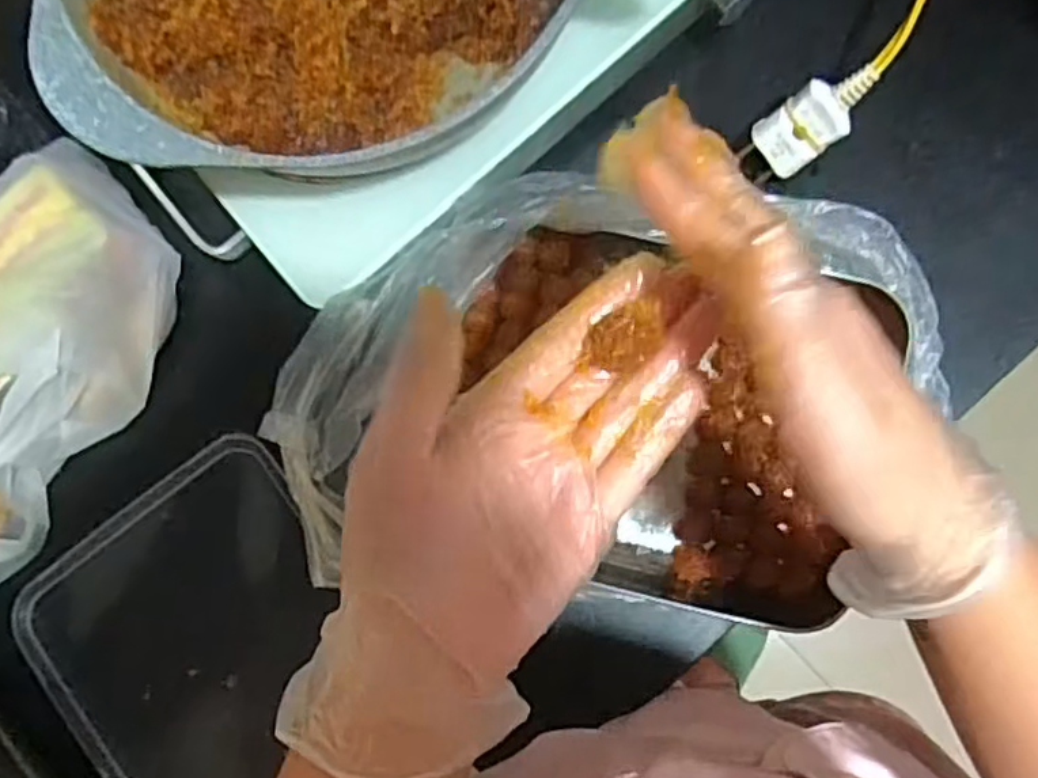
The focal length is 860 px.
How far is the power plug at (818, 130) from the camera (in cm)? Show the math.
Edges: (746, 173), (879, 71)
Real span ≈ 9.5 cm
Span in the image = √((879 − 746)² + (173 − 71)²) = 168 px
Distance from the camera = focal length × real span / span in the image = 860 × 9.5 / 168 = 48.6 cm
